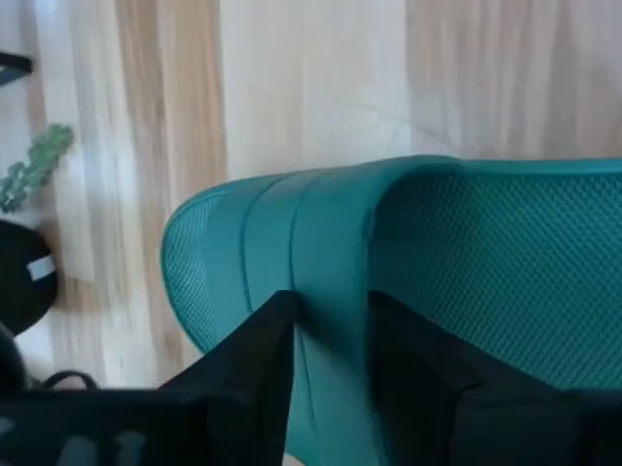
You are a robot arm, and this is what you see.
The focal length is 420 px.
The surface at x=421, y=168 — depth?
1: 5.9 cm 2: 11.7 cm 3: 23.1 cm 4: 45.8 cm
2
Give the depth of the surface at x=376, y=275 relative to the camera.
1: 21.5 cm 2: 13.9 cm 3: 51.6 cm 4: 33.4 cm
2
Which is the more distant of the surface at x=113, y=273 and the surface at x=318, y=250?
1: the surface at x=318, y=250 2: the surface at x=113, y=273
2
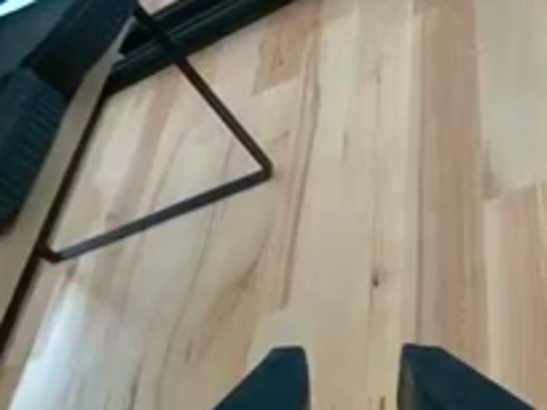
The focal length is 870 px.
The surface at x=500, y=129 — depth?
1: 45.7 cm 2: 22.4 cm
1
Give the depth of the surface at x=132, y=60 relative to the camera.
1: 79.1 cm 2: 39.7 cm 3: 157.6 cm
1
